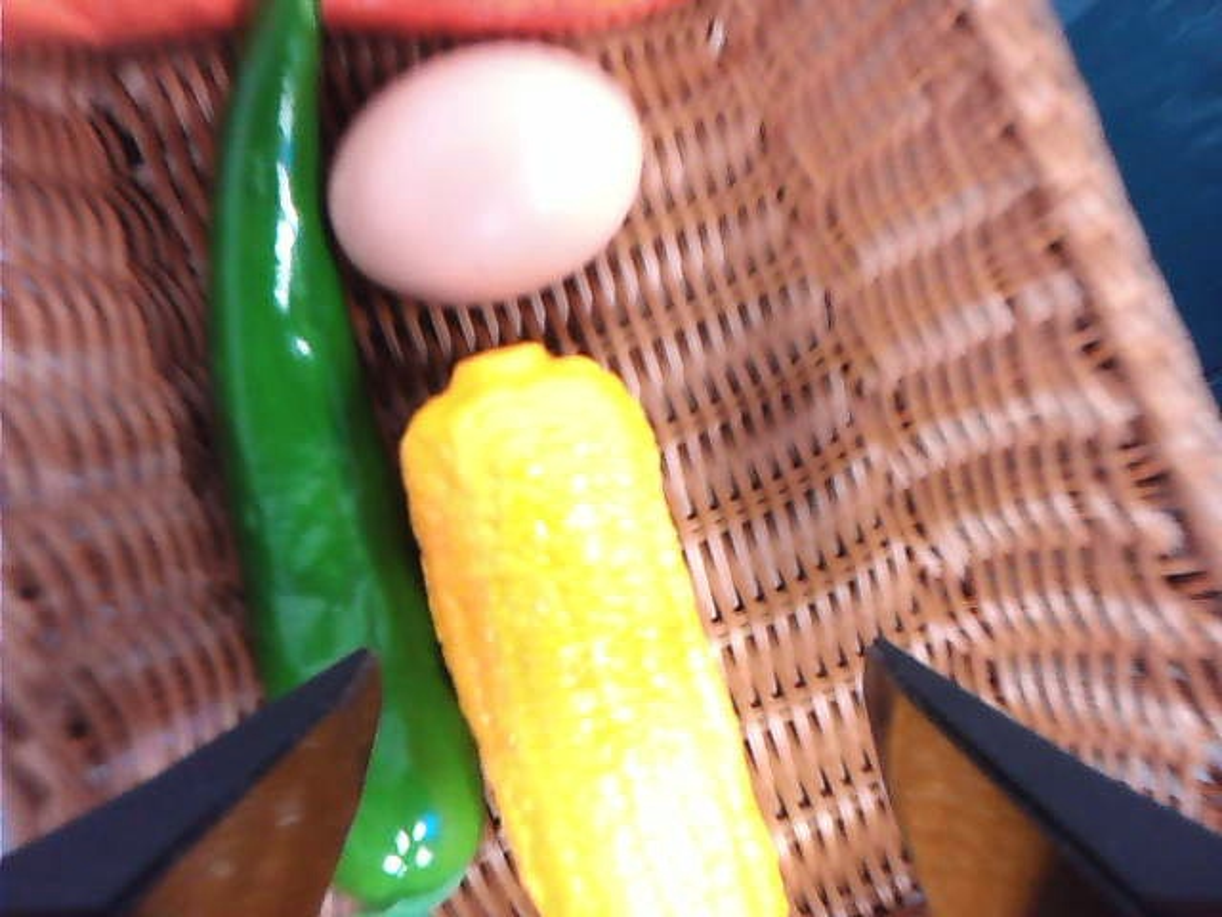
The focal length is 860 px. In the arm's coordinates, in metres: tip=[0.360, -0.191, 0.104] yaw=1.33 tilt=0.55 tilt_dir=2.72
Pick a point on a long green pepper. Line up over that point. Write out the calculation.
Long green pepper: pixel (287, 440)
Spot straight below the gripper: (618, 661)
Error right in the picture ≈ -0.059 m
Error up in the picture ≈ 0.039 m
Picture right, in the arm's axes = (cos(yaw), sin(yaw)) = (cos(1.33), sin(1.33)) = (0.238, 0.971)
Picture up, in the arm's axes = (-sin(yaw), cos(yaw)) = (-0.971, 0.238)
Move = error right × picture right + error up × picture up = -0.059 × (0.238, 0.971) + 0.039 × (-0.971, 0.238) = (-0.052, -0.048) m
Goal = tip + move = (0.360, -0.191) + (-0.052, -0.048) = (0.308, -0.239) m
Distance to move = √((-0.052)² + (-0.048)²) = 0.071 m
Already lined up (within 0.02 m)? 0.071 ≥ 0.02, so no
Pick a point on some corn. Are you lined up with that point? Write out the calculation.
Corn: pixel (573, 669)
Spot straight below the gripper: (618, 661)
Error right in the picture ≈ -0.008 m
Error up in the picture ≈ -0.002 m
Picture right, in the arm's axes = (cos(yaw), sin(yaw)) = (cos(1.33), sin(1.33)) = (0.238, 0.971)
Picture up, in the arm's axes = (-sin(yaw), cos(yaw)) = (-0.971, 0.238)
Move = error right × picture right + error up × picture up = -0.008 × (0.238, 0.971) + (-0.002) × (-0.971, 0.238) = (0.000, -0.008) m
Goal = tip + move = (0.360, -0.191) + (0.000, -0.008) = (0.360, -0.199) m
Distance to move = √(0.000² + (-0.008)²) = 0.008 m
Lined up (within 0.02 m)? 0.008 < 0.02, so yes
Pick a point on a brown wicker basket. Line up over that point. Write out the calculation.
Brown wicker basket: pixel (917, 476)
Spot straight below the gripper: (618, 661)
Error right in the picture ≈ 0.073 m
Error up in the picture ≈ 0.039 m
Picture right, in the arm's axes = (cos(yaw), sin(yaw)) = (cos(1.33), sin(1.33)) = (0.238, 0.971)
Picture up, in the arm's axes = (-sin(yaw), cos(yaw)) = (-0.971, 0.238)
Move = error right × picture right + error up × picture up = 0.073 × (0.238, 0.971) + 0.039 × (-0.971, 0.238) = (-0.020, 0.080) m
Goal = tip + move = (0.360, -0.191) + (-0.020, 0.080) = (0.340, -0.111) m
Distance to move = √((-0.020)² + 0.080²) = 0.082 m
Already lined up (within 0.02 m)? 0.082 ≥ 0.02, so no
